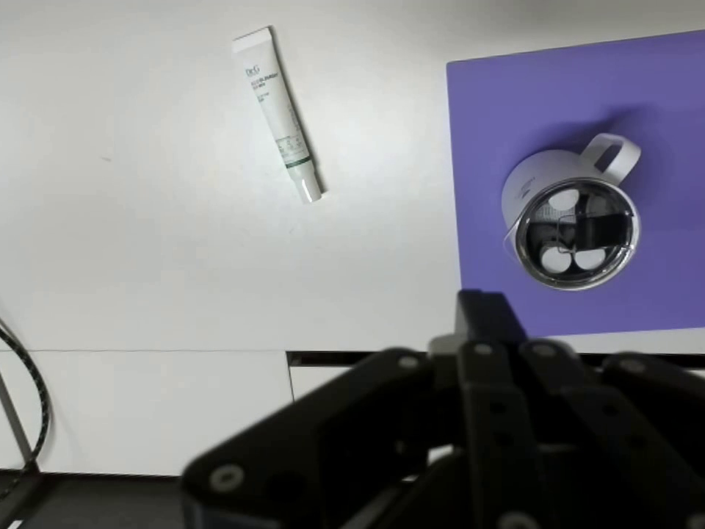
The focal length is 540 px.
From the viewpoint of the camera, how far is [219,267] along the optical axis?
537 mm

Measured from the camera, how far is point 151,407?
622 mm

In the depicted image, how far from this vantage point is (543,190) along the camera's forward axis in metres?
0.361

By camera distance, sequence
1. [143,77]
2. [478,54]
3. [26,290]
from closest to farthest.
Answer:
[478,54]
[143,77]
[26,290]

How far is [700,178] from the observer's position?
17.03 inches

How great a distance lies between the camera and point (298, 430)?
0.098m

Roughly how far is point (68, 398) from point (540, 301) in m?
0.529

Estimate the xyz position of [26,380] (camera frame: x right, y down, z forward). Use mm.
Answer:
(-364, 130, 630)

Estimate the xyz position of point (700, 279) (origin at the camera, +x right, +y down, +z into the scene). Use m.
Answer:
(0.314, 0.014, 0.467)

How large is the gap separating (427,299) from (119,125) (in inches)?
12.61

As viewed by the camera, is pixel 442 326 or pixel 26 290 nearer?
pixel 442 326

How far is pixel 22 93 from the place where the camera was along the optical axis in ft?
1.625

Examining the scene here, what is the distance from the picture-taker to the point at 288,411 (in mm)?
103

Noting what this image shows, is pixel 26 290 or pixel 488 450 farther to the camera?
pixel 26 290

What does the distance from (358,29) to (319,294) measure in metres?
0.242

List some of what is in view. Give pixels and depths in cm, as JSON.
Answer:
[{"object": "white tube", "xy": [278, 114], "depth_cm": 44.9}, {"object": "black slider", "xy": [601, 231], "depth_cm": 36.9}]

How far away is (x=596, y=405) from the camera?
96 mm

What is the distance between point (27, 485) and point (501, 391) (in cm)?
77.7
